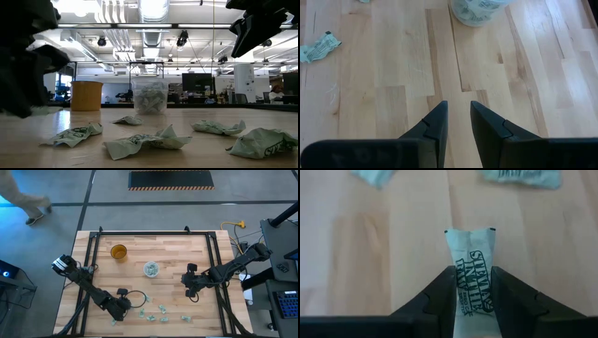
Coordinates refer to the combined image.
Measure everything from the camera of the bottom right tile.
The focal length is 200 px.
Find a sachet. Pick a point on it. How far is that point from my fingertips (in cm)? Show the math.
Where the fingertips would meet: pixel (474, 275), depth ≈ 11.0 cm
Sachet: pixel (474, 278), depth ≈ 10.7 cm
Forward = object depth - fingertip depth = 10.7 - 11.0 = -0.3 cm
Right of the fingertips ≈ 0.0 cm
Down from the fingertips ≈ 0.2 cm
Distance = sqrt(forward^2 + right^2 + down^2) = sqrt((-0.3)^2 + 0.0^2 + 0.2^2) = 0.4 cm
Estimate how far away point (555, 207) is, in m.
0.129
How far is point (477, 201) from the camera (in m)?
0.135
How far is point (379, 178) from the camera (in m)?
0.145
